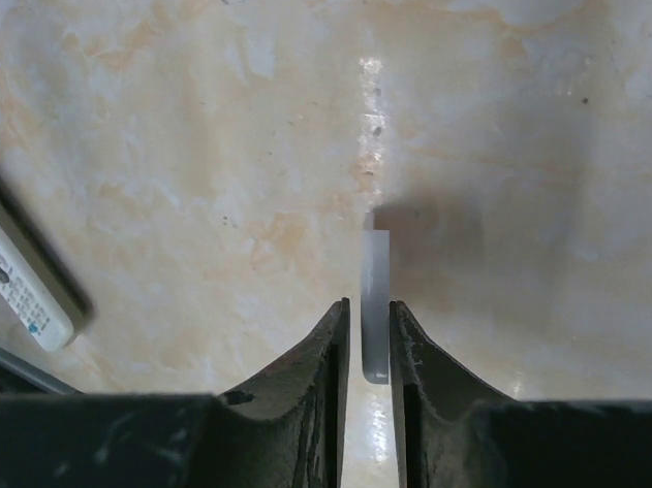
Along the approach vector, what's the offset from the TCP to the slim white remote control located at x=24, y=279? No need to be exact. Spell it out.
Eight centimetres.
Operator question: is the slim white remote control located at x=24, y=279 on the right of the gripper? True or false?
False.
